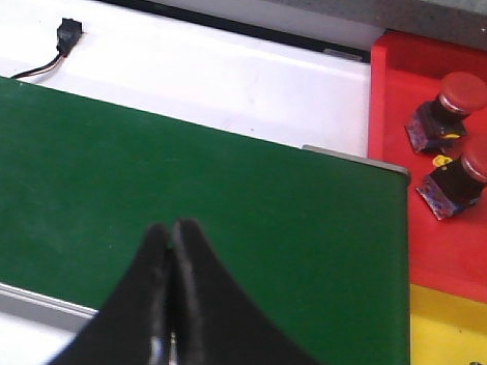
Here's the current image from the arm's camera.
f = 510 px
How far forward along the gripper's axis does the red plastic tray at (x=456, y=253) sit relative to the gripper's fingertips?
about 231mm
Must the end effector translate rightward to align with the red button at (x=465, y=90)? True or false?
true
If I wanted my jaws lined up with the red plastic tray at (x=456, y=253), how far would I slide sideways?
right 218mm
how far forward along the gripper's axis is the red button at (x=465, y=90) relative to the finger tips
about 277mm
